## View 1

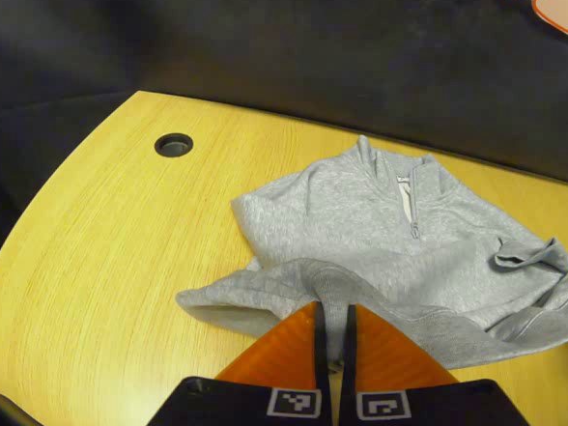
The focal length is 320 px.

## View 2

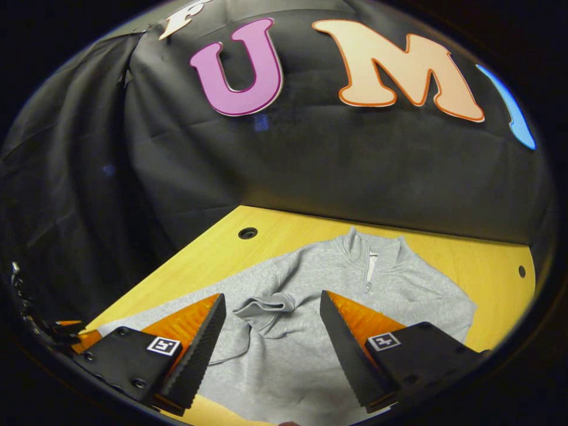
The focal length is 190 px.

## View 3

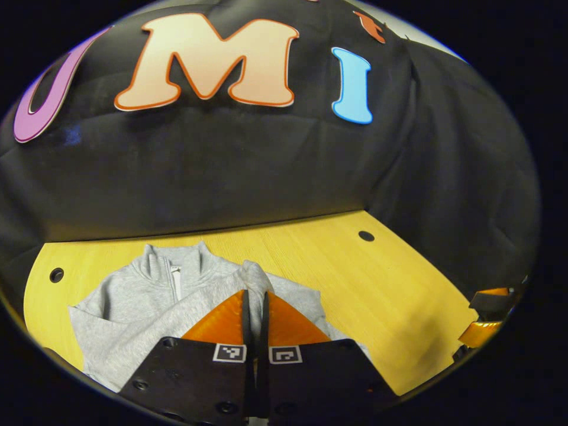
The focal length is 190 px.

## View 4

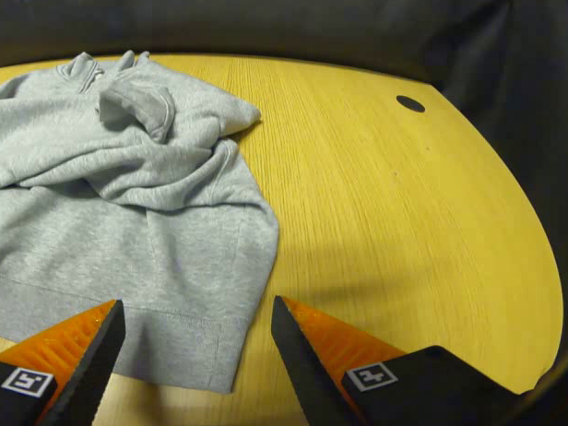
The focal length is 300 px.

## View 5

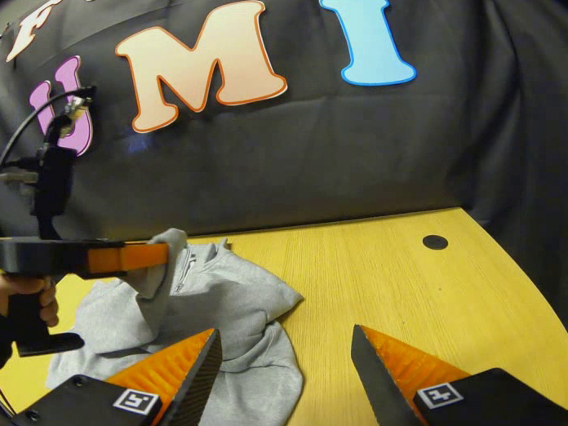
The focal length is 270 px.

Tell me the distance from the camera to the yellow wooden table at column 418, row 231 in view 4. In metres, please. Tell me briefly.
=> 0.262 m.
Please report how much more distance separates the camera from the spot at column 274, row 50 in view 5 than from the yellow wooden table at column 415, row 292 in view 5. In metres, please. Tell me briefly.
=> Just about 0.098 m.
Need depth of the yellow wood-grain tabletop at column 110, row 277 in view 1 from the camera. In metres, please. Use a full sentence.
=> The camera is 0.257 m from the yellow wood-grain tabletop at column 110, row 277 in view 1.
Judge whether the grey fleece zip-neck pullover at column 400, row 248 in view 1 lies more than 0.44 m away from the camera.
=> No
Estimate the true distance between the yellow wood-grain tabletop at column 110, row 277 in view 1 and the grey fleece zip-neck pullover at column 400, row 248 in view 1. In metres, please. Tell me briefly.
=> 0.297 m or so.
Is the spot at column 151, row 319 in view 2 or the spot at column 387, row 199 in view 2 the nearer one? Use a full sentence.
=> The spot at column 151, row 319 in view 2 is the nearer one.
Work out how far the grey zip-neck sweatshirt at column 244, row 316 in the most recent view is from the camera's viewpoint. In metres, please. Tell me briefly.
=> About 0.333 m from the camera.
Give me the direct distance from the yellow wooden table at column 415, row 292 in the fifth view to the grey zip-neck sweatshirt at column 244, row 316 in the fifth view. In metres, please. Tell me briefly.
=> Looks like 0.269 m.
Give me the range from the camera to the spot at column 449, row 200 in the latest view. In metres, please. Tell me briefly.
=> Its depth is about 0.584 m.
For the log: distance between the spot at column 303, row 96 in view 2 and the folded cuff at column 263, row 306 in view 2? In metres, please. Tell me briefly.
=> That's roughly 0.460 m.
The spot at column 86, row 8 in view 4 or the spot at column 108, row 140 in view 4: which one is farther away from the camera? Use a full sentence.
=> My answer is the spot at column 86, row 8 in view 4.
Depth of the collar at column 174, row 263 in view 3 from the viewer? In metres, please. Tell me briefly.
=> Approximately 0.305 m.
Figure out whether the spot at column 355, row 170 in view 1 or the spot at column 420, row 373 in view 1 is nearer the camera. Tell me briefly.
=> The spot at column 420, row 373 in view 1 is closest.
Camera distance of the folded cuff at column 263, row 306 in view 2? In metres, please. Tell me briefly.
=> I'd estimate 0.239 m.
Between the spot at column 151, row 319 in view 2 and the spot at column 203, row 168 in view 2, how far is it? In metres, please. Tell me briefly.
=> Close to 0.532 m.
